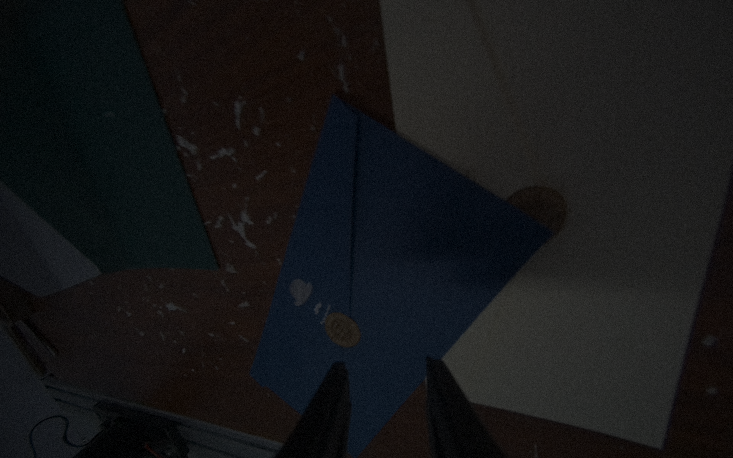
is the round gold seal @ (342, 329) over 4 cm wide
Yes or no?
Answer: no
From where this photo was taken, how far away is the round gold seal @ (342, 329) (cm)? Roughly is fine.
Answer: 16 cm
